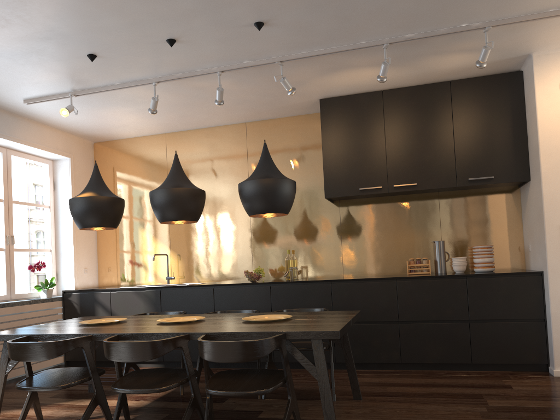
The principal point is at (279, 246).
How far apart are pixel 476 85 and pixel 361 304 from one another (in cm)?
239

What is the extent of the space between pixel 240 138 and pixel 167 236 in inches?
59.9

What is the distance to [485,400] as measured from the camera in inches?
139

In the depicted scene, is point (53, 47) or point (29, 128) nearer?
point (53, 47)

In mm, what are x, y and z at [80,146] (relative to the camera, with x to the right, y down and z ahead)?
(-2528, -1259, 6117)

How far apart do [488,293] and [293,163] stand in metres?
2.56

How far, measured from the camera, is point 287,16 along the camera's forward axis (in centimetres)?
337

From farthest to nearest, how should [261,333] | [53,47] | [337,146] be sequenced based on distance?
[337,146] > [53,47] > [261,333]

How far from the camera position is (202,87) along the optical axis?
4615 mm

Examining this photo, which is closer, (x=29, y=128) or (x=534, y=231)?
(x=534, y=231)

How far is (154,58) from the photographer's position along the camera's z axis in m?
3.94

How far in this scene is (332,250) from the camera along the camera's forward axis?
549 cm

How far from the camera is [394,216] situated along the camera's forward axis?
17.5 feet

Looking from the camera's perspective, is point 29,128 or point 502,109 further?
point 29,128

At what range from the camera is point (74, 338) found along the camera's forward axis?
3.00 meters

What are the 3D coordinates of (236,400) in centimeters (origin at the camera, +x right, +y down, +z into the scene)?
(-35, 123, 386)

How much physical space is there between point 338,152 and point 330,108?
1.55 feet

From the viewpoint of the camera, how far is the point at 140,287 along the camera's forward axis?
5349 mm

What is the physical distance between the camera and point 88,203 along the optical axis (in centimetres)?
359

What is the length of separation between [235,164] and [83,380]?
340cm

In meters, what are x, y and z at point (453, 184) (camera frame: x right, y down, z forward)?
(1.69, -0.61, 4.71)

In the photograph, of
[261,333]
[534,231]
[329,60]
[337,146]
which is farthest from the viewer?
[337,146]

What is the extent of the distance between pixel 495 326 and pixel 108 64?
4.06 meters
